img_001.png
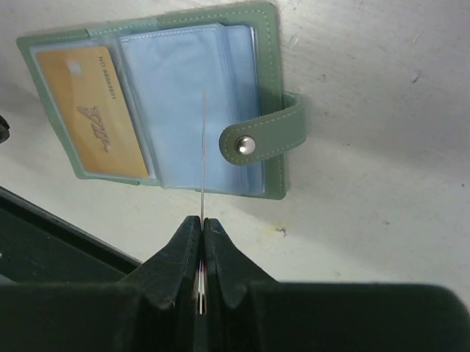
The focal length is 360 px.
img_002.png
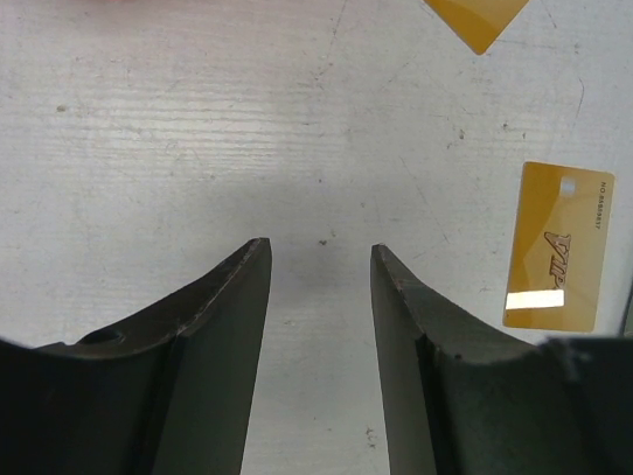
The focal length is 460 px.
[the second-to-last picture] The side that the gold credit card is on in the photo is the left.
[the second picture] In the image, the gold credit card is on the right.
